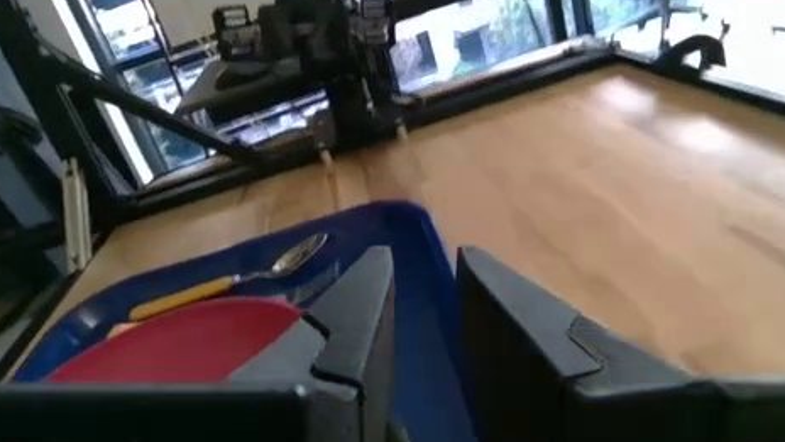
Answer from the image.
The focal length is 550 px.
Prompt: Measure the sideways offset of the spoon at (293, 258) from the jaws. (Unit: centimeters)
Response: 8.7 centimeters to the left

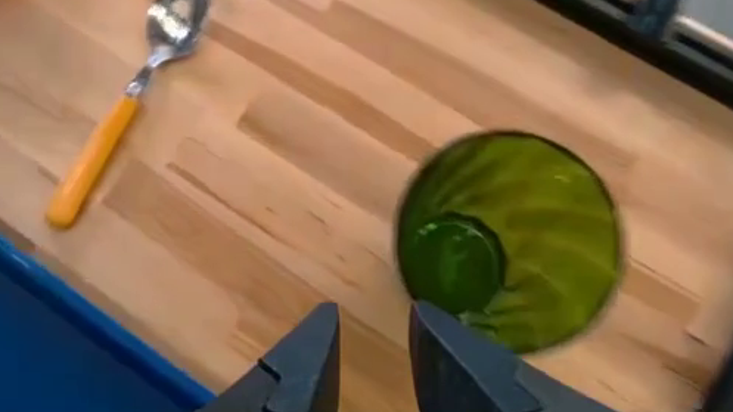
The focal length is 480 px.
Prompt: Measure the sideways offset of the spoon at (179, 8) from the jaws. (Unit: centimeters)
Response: 11.2 centimeters to the left

